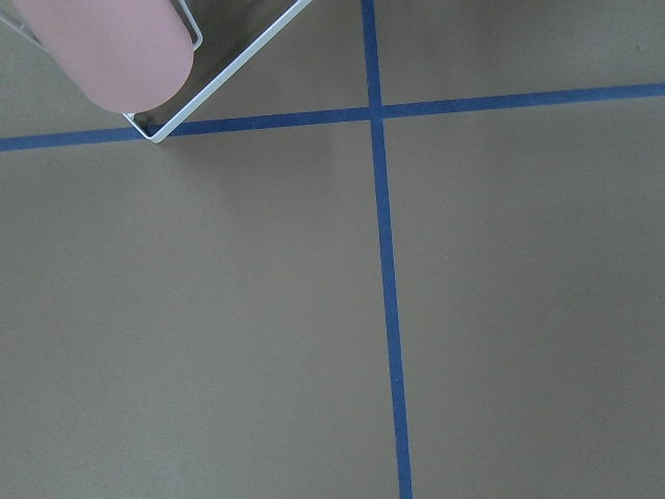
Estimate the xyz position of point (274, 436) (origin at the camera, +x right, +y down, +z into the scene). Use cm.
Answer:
(-4.5, 14.2, 37.4)

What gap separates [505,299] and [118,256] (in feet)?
0.983

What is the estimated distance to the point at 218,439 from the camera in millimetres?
374

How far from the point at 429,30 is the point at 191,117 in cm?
19.4

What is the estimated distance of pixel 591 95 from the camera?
369mm

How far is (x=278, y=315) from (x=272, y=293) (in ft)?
0.058

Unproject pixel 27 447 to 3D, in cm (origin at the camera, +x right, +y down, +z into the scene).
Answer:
(-23.8, 15.2, 37.5)

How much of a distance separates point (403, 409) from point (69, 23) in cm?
32.8

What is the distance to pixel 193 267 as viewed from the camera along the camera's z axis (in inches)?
14.68

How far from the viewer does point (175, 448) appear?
374 millimetres

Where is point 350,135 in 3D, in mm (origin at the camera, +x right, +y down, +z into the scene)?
(14, -90, 371)

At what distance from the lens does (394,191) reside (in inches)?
14.62

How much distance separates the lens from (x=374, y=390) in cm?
37.3

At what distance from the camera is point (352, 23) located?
37.0 cm

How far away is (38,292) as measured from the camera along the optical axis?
1.225 feet

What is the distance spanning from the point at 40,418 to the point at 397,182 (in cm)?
33.2

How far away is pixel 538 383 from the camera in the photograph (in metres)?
0.373

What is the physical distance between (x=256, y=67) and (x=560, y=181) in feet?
0.817
